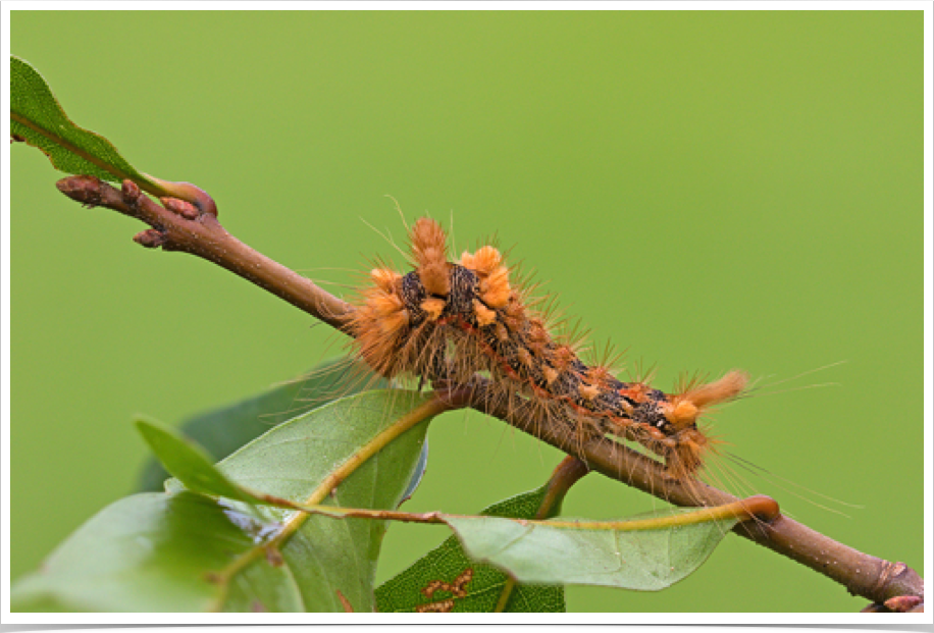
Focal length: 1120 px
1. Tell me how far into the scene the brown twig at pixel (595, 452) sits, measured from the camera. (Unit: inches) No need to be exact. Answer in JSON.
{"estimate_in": 4}
